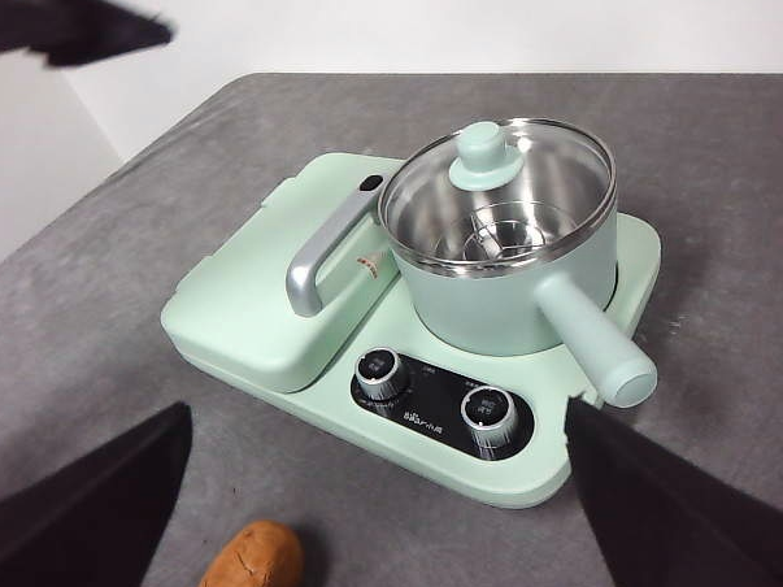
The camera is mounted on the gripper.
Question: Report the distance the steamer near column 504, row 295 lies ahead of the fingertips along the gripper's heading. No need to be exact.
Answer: 9 inches

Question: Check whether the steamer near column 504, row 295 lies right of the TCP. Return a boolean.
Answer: true

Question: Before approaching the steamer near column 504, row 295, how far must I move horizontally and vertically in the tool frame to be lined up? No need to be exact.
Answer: right: 3 inches, down: 3 inches

